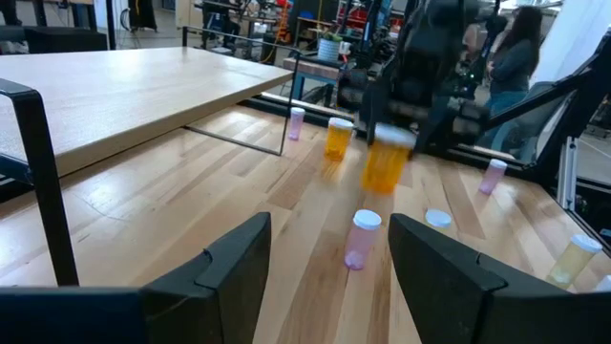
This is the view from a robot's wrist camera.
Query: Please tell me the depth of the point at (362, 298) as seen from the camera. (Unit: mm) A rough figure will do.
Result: 298
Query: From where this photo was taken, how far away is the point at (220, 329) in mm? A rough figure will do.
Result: 58
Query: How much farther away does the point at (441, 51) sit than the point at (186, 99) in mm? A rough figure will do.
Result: 77
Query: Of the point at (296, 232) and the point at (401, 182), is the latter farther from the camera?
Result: Yes
